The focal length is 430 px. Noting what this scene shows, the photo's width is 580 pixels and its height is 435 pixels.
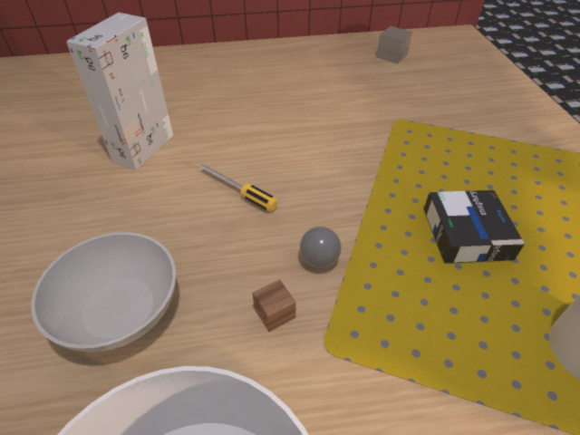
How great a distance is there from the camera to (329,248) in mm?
420

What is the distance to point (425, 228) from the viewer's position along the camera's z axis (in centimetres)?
48.5

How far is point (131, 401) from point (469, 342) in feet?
0.946

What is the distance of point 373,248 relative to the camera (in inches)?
18.29

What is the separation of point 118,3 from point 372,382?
0.726 meters

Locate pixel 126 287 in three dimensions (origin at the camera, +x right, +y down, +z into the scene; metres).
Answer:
(-0.162, 0.070, 0.426)

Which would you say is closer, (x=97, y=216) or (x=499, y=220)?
(x=499, y=220)

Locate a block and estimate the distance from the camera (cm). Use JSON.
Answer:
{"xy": [274, 304], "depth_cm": 38.4}

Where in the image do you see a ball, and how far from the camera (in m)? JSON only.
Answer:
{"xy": [320, 246], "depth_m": 0.419}

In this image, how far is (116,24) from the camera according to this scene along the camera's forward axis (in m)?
0.476

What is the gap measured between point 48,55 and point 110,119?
38.9cm

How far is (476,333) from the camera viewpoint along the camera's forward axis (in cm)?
39.5

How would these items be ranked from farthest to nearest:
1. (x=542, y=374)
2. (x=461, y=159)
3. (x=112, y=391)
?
1. (x=461, y=159)
2. (x=542, y=374)
3. (x=112, y=391)

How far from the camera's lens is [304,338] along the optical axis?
39.3cm

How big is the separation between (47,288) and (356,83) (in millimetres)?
539

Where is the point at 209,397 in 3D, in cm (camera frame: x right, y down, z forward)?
(-5.7, 12.7, 30.3)

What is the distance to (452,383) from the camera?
364 mm

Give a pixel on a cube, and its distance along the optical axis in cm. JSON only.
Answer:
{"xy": [393, 44], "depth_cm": 73.7}

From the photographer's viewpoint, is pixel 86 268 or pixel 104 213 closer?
pixel 86 268

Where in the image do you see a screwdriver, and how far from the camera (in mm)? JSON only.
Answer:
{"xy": [249, 192], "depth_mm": 502}

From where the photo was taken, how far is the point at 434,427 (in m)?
0.341
